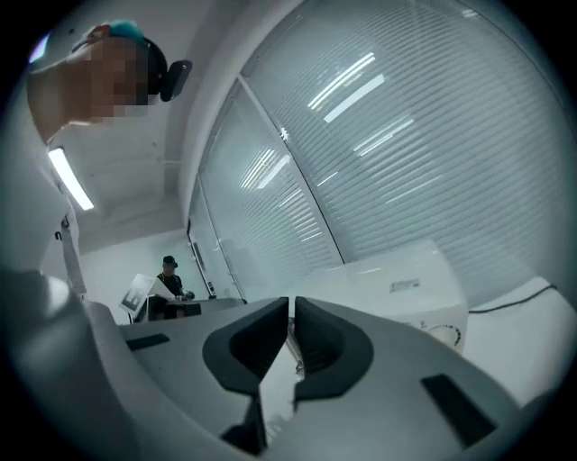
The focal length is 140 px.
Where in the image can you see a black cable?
(525, 300)

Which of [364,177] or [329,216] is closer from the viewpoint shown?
[364,177]

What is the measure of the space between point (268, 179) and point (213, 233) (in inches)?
39.90

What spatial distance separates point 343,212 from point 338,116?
1.071 ft

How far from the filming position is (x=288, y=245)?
2.066 feet

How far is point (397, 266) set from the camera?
9.22 inches

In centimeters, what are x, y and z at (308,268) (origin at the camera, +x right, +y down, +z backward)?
(8.0, 17.3, -58.0)

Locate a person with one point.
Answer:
[169, 275]

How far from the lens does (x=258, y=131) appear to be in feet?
1.982

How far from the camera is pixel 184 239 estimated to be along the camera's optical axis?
2562 millimetres

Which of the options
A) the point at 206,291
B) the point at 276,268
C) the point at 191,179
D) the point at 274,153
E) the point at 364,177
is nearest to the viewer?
the point at 364,177

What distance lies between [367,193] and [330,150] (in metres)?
0.189

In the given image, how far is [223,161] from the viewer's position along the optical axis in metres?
0.903

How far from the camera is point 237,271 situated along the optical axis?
1103mm

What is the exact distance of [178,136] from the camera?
5.169 feet

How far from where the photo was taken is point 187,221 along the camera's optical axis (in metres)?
2.324

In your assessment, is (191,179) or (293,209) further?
(191,179)

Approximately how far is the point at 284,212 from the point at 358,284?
0.432 meters

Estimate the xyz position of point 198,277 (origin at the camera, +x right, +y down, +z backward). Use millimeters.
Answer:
(-1986, 1053, -2537)
